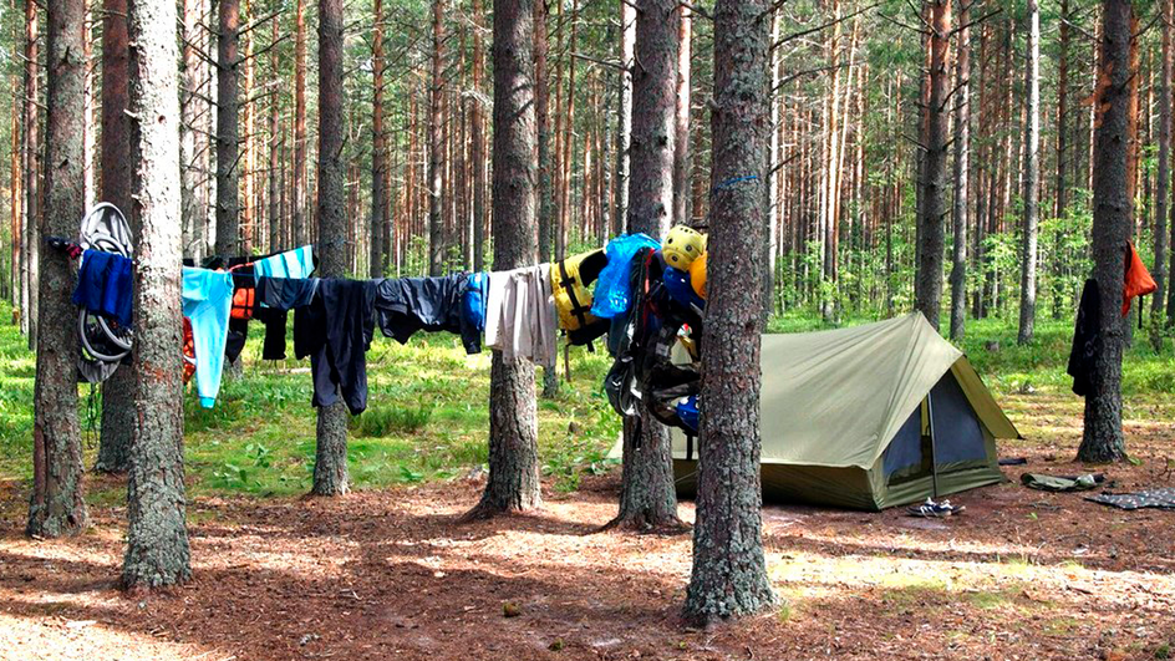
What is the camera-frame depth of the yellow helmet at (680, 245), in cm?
632.4
